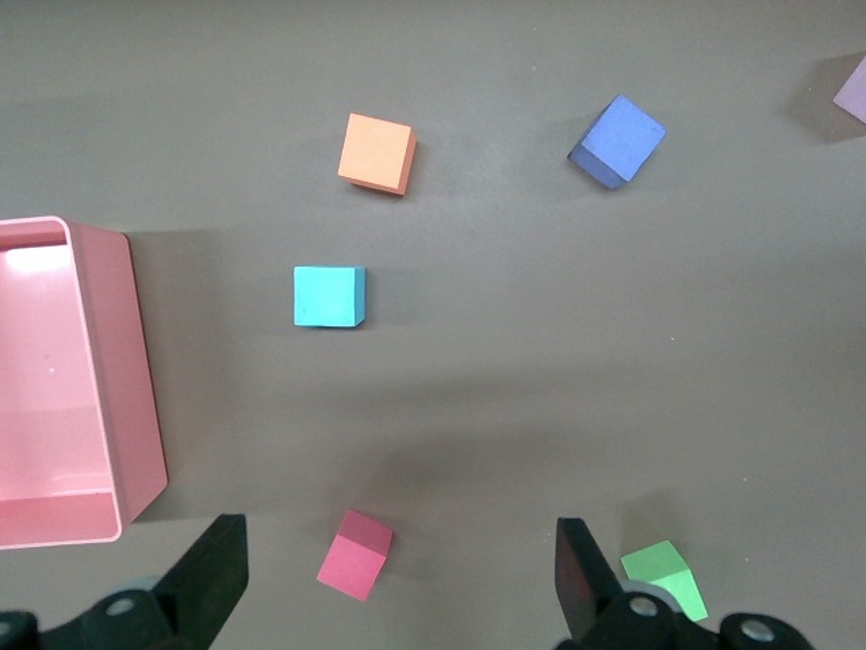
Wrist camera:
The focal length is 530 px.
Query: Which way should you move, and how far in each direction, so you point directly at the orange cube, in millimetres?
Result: 48 to the left, 207 up
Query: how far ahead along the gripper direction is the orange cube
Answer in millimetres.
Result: 358
